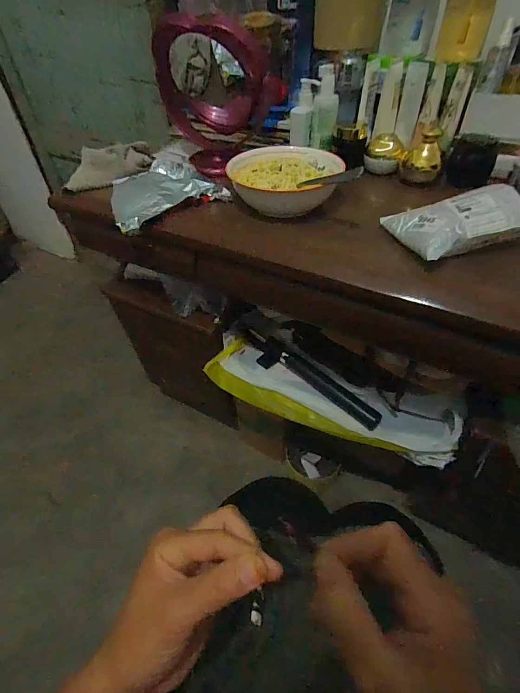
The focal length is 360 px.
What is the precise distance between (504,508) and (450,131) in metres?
0.73

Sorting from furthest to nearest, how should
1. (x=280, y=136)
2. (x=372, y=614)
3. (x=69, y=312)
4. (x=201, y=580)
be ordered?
(x=69, y=312), (x=280, y=136), (x=201, y=580), (x=372, y=614)

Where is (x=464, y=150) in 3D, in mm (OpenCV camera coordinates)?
(337, -323, 592)

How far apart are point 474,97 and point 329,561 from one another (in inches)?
30.98

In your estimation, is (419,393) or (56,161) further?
(56,161)

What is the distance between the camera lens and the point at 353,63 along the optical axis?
2.076 feet

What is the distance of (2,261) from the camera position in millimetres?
1769

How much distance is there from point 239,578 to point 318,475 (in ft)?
2.40

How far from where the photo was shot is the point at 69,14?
98.3cm

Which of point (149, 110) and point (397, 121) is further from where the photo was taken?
point (149, 110)

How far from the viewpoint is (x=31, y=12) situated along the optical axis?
40.62 inches

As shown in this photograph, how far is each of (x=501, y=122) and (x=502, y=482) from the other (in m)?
0.69

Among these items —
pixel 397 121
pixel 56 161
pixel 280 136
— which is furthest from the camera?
pixel 56 161

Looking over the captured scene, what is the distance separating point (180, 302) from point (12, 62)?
1.12m

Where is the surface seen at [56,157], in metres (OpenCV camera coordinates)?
(-0.737, -0.687, 1.303)

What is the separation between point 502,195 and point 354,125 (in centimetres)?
32.5

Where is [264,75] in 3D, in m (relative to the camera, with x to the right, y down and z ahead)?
(0.008, -0.510, 0.675)

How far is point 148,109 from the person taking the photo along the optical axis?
1.05 metres

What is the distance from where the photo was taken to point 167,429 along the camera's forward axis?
108.9 centimetres

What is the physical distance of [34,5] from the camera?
1012 mm

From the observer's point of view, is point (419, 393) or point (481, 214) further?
point (419, 393)

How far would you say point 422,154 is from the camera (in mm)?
599

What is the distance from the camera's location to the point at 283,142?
28.39 inches
